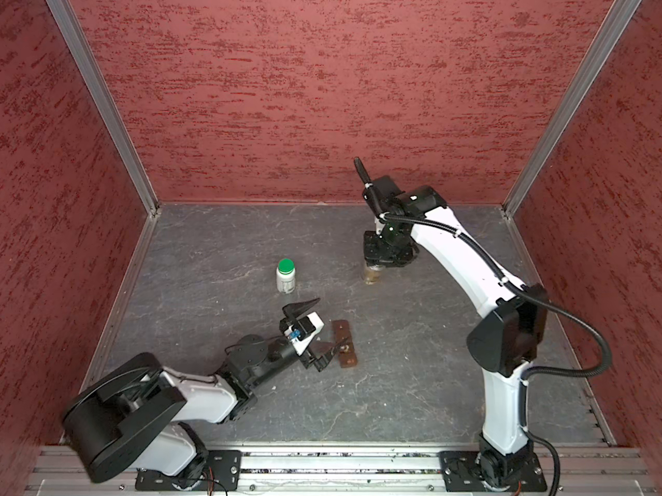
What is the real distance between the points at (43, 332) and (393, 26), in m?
1.00
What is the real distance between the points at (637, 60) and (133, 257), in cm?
136.5
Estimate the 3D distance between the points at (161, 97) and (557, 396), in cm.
121.2
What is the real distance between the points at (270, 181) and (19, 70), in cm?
65.6
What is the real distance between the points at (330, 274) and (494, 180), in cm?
61.5
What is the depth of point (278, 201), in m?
1.28
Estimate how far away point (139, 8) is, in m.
0.82
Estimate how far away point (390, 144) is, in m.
1.08
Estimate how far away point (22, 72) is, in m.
0.72
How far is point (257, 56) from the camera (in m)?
0.89
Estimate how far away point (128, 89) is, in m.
0.97
